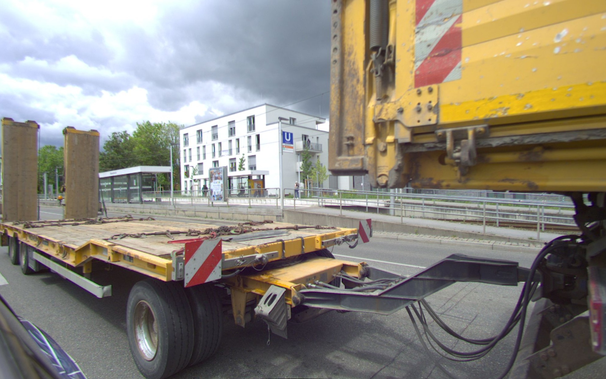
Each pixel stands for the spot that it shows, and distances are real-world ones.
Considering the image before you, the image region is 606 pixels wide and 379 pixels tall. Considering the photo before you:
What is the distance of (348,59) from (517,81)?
241cm

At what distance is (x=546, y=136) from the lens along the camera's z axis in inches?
986

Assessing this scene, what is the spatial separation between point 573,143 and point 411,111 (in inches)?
1210

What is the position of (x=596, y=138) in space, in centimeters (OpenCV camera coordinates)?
(2546, -415, 2686)

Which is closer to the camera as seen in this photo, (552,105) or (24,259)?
(24,259)

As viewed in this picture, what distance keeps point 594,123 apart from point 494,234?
74.2 ft

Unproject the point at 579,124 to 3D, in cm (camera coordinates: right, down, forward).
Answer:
(2129, -468, 2380)

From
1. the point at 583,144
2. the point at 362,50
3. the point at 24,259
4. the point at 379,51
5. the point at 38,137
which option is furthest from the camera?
the point at 583,144

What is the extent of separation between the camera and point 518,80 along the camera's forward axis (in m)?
2.78

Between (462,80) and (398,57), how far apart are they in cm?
28

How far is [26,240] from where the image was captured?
5639mm

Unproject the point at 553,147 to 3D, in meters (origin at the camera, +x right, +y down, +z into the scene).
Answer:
(20.07, -3.11, 24.80)

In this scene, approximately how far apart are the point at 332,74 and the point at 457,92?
0.46 meters

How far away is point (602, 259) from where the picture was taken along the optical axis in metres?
6.77

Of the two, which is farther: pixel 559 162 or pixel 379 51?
pixel 559 162

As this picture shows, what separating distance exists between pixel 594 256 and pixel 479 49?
8.50m

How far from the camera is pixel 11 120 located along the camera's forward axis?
8.42m

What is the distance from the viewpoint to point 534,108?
2578cm

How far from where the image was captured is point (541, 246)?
770cm

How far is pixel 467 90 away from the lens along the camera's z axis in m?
1.13

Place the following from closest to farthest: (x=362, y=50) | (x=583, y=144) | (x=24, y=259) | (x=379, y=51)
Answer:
1. (x=379, y=51)
2. (x=362, y=50)
3. (x=24, y=259)
4. (x=583, y=144)

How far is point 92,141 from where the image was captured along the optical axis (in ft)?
32.2

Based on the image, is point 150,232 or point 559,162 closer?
point 150,232
